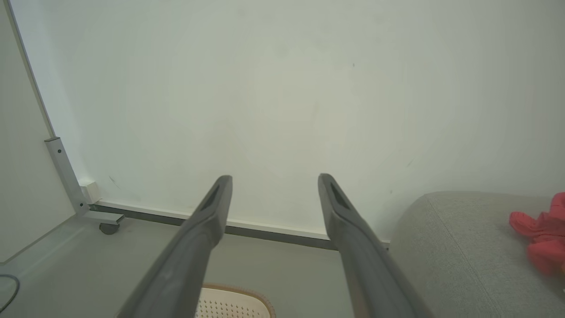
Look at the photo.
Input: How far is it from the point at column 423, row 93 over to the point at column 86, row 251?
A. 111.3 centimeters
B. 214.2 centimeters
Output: A
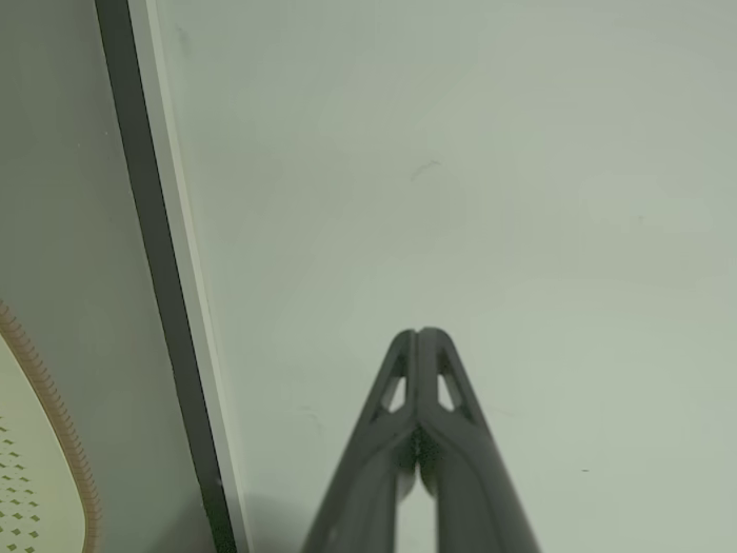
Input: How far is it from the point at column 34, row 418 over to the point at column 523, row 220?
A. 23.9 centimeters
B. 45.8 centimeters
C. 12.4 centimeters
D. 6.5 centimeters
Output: B
